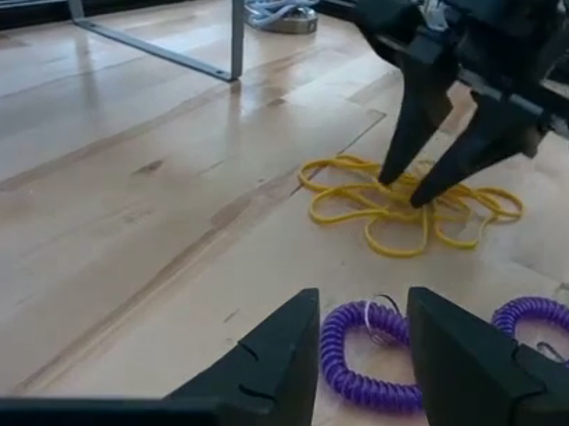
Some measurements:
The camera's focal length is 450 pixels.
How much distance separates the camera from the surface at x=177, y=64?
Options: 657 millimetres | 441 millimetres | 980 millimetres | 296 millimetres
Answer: 441 millimetres
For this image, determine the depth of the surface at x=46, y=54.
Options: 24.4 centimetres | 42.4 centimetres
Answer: 42.4 centimetres
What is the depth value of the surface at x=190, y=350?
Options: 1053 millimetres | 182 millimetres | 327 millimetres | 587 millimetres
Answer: 182 millimetres
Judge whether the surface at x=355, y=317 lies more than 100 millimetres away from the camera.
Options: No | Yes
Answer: Yes
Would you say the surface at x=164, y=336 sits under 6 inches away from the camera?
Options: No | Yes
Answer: No
